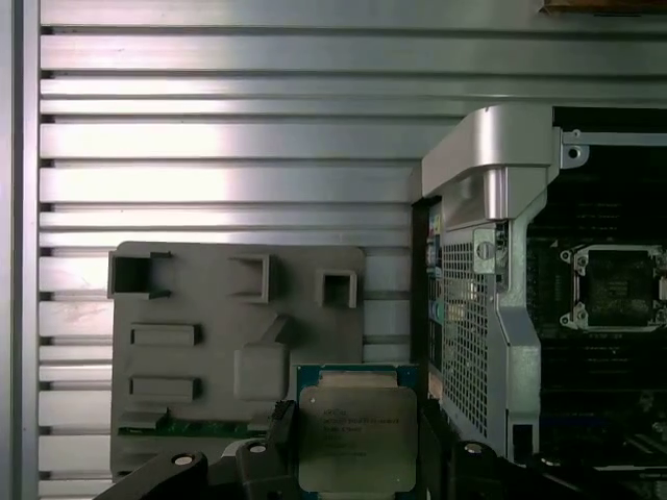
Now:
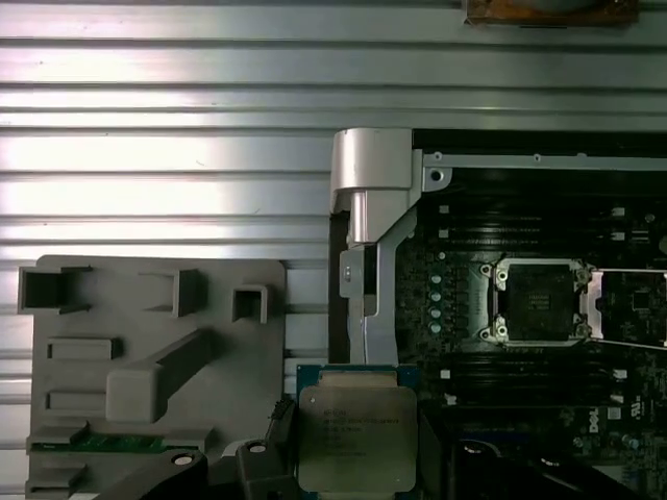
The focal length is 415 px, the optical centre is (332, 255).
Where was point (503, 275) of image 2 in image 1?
[584, 261]
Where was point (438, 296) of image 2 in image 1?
hidden
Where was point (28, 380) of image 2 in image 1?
[107, 367]
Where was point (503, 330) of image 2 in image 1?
[584, 316]
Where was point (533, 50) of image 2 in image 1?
[607, 38]
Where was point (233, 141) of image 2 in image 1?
[309, 128]
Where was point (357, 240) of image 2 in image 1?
[492, 217]
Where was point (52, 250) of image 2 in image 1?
[130, 237]
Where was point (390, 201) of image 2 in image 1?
[529, 178]
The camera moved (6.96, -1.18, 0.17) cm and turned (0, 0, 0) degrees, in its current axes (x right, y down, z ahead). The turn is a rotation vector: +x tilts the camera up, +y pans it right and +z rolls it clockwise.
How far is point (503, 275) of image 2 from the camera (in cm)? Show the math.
Same point in image 1: (584, 261)
Lens distortion: small
Without the rotation = (584, 261) rotated by (0, 0, 0) degrees = (584, 261)
Shift in x = 584 - 503 = 81 px
Pixels from centre = 584 - 332 = 252 px
Depth = (focal length × move right - pixels from centre × move ahead) / shift = (415 × 6.96 - 252 × 0.17) / 81 = (2888.4 - 42.84) / 81 = 2845.56 / 81 = 35.1 cm
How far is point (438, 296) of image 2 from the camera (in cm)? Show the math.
Same point in image 1: hidden, so can't triangulate
Depth ≈ 34.4 cm
